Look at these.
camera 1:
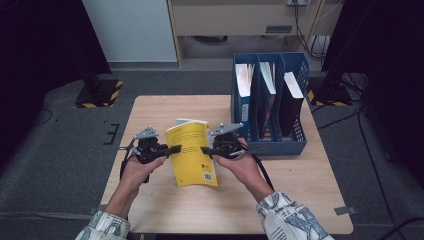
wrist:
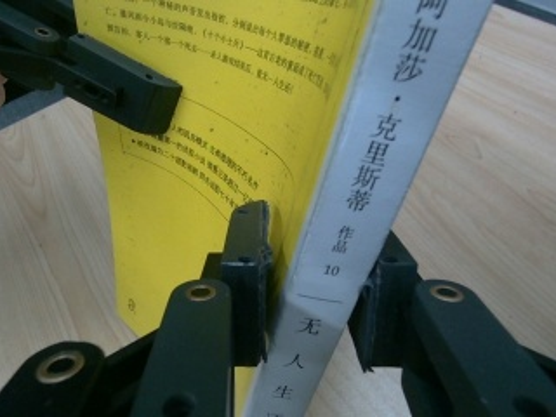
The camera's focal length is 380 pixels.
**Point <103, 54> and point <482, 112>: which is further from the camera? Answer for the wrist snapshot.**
Point <482, 112>.

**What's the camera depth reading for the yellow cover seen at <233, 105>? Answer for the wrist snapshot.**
About 12.6 centimetres.

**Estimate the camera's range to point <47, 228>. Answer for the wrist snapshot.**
About 28.2 centimetres.

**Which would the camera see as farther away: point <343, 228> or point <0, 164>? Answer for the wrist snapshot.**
Point <0, 164>.

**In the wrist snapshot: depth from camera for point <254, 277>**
About 7.3 centimetres.

